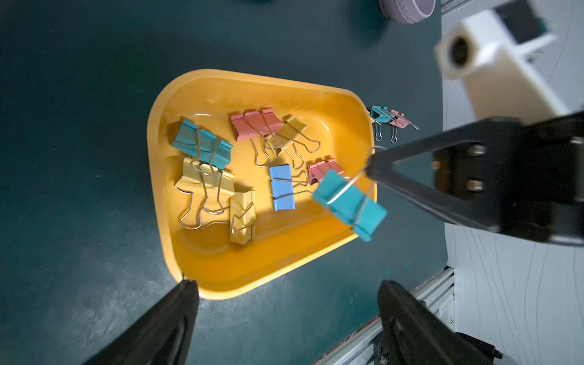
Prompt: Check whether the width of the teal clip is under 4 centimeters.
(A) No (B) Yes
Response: B

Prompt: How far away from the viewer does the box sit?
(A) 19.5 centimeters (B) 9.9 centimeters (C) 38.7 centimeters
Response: A

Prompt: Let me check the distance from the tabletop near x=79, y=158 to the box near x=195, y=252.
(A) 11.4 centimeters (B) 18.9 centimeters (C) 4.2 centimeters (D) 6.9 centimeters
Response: A

